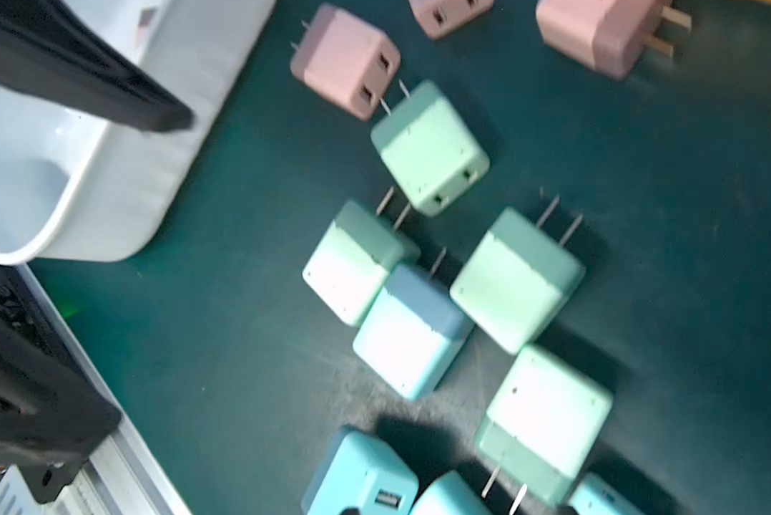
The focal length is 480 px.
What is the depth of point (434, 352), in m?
0.211
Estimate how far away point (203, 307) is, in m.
0.296
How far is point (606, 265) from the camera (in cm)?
21.4
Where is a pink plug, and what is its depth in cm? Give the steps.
Location: (344, 62)
Opposite edges: (304, 36), (388, 85)
Size in pixels = sqrt((388 - 304)**2 + (85 - 36)**2) = 97 px
Actual size ~ 5.2 cm
Distance from the camera = focal length * actual size / size in pixels = 480 * 5.2 / 97 = 25.7 cm
